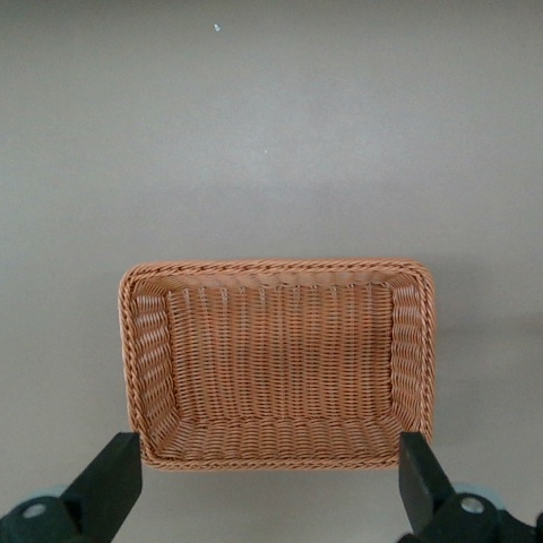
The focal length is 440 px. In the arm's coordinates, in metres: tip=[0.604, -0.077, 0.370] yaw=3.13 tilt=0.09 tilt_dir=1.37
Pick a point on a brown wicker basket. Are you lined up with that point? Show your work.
Brown wicker basket: at (273, 272)
Where the gripper would land: (295, 278)
Gap right in the picture ≈ -0.022 m
Gap up in the picture ≈ 0.012 m
Picture right, in the arm's axes = (cos(yaw), sin(yaw)) = (cos(3.13), sin(3.13)) = (-1.000, 0.012)
Picture up, in the arm's axes = (-sin(yaw), cos(yaw)) = (-0.012, -1.000)
Move = gap right × picture right + gap up × picture up = -0.022 × (-1.000, 0.012) + 0.012 × (-0.012, -1.000) = (0.022, -0.012) m
Goal = tip + move = (0.604, -0.077) + (0.022, -0.012) = (0.626, -0.089) m
Distance to move = √(0.022² + (-0.012)²) = 0.025 m
Lined up (within 0.02 m)? 0.025 ≥ 0.02, so no
